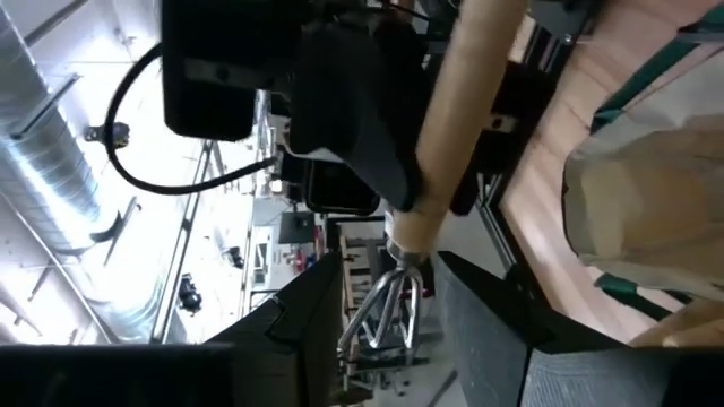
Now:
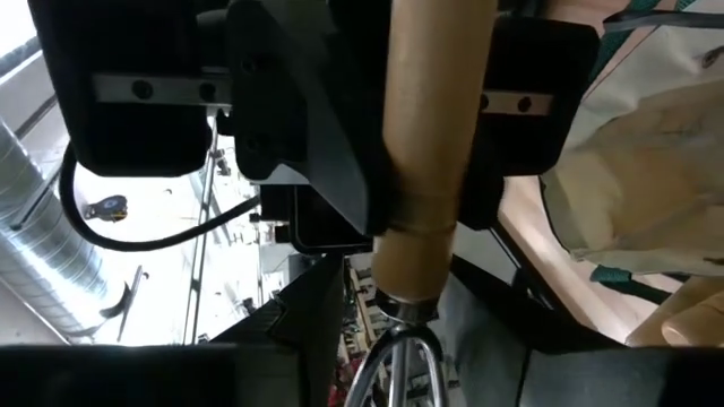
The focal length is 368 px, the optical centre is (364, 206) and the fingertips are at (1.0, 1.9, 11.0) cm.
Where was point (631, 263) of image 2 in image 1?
[639, 276]
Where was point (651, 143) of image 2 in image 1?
[679, 163]
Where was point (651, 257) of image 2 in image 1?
[658, 273]
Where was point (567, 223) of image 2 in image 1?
[581, 228]
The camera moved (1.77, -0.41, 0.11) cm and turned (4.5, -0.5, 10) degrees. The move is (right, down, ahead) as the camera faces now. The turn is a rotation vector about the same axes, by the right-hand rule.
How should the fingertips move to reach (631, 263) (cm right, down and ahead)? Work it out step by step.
Same point in image 1: (639, 276)
Lens distortion: small
Without the rotation = (639, 276) rotated by (-4.5, 0.5, -10) degrees = (658, 256)
Parallax in x = 658 - 631 = 27 px
Pixels from centre = 658 - 364 = 294 px
Depth = (focal length × move right - pixels from centre × move ahead) / parallax = (368 × 1.77 - 294 × 0.11) / 27 = (651.36 - 32.34) / 27 = 619.02 / 27 = 22.9 cm
Right of the camera ≈ 16.9 cm
Down from the camera ≈ 3.6 cm
From the fingertips = (right, down, depth) - fingertips = (16.9, 3.6, 22.9) - (1.0, 1.9, 11.0) = (15.9, 1.7, 11.9) cm
If I closed now, would that point be between the fingertips? no
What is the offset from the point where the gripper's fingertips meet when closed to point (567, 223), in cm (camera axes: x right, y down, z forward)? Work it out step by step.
Same point in image 1: (581, 228)
Lens distortion: small
Without the rotation = (581, 228) rotated by (-4.5, 0.5, -10) degrees = (589, 218)
Parallax in x = 589 - 567 = 22 px
Pixels from centre = 589 - 364 = 225 px
Depth = (focal length × move right - pixels from centre × move ahead) / parallax = (368 × 1.77 - 225 × 0.11) / 22 = (651.36 - 24.75) / 22 = 626.61 / 22 = 28.5 cm
Right of the camera ≈ 15.9 cm
Down from the camera ≈ 1.3 cm
From the fingertips = (right, down, depth) - fingertips = (15.9, 1.3, 28.5) - (1.0, 1.9, 11.0) = (14.9, -0.6, 17.5) cm
If I closed now, would that point be between the fingertips? no
